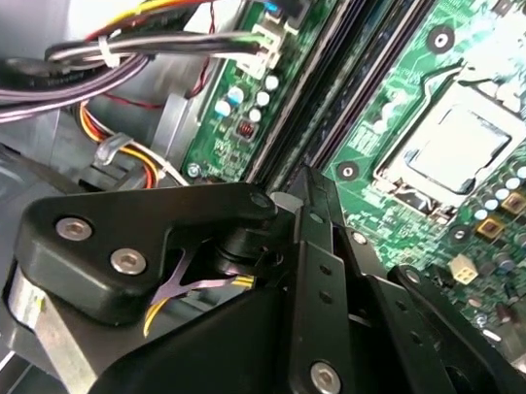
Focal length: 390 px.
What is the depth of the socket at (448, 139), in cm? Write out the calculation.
Actual size ≈ 6.6 cm
Endpoints: (398, 201), (485, 95)
Size in the image = √((485 − 398)² + (201 − 95)²) = 137 px
Distance = focal length × actual size / size in the image = 390 × 6.6 / 137 = 18.8 cm
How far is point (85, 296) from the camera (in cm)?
7.0
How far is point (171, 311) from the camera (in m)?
0.278
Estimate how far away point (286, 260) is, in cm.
10.3
